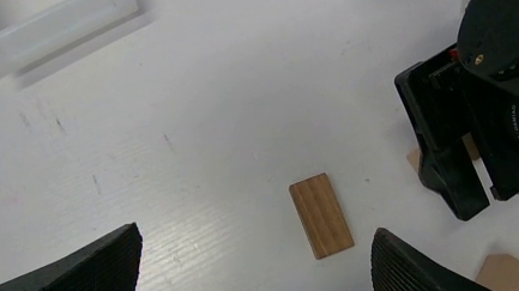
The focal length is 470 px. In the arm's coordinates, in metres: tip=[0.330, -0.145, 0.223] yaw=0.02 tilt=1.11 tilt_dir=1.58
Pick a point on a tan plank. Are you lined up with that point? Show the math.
Tan plank: pixel (314, 199)
Going straight down, the gripper lands at: (257, 265)
Offset right in the picture ≈ 0.042 m
Offset up in the picture ≈ 0.049 m
Picture right, in the arm's axes = (cos(yaw), sin(yaw)) = (cos(0.02), sin(0.02)) = (1.000, 0.020)
Picture up, in the arm's axes = (-sin(yaw), cos(yaw)) = (-0.020, 1.000)
Move = offset right * picture right + offset up * picture up = 0.042 * (1.000, 0.020) + 0.049 * (-0.020, 1.000) = (0.041, 0.050) m
Goal = tip + move = (0.330, -0.145) + (0.041, 0.050) = (0.371, -0.095) m
Distance to move = sqrt(0.041^2 + 0.050^2) = 0.065 m
Lined up (within 0.02 m)? 0.065 >= 0.02, so no
